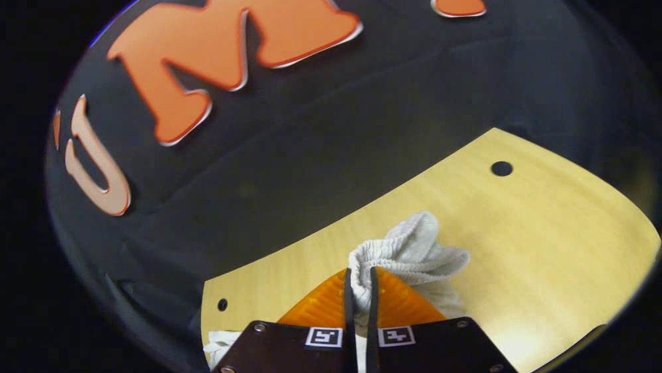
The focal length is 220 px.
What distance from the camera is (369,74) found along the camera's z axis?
359 mm

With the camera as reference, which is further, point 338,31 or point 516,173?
point 516,173

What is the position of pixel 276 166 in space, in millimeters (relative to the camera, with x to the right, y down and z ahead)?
(-114, -46, 431)

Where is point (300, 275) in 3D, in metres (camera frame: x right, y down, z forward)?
(-0.088, 0.271, 0.521)

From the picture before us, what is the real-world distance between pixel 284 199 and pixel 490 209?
0.484 meters

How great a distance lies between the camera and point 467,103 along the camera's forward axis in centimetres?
45.5

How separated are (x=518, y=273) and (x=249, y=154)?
58.5 cm

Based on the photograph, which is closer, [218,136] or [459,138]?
[218,136]

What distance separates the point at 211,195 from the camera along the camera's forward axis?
1.399 feet

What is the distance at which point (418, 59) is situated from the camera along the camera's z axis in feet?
1.169

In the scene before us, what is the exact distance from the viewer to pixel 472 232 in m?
0.372

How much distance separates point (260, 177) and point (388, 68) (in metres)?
0.370

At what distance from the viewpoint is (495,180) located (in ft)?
1.427

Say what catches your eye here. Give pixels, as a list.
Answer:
- waist (405,252)

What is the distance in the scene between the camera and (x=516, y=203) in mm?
353

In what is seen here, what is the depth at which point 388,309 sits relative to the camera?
0.082 m

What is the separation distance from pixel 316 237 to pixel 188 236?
38.3 centimetres
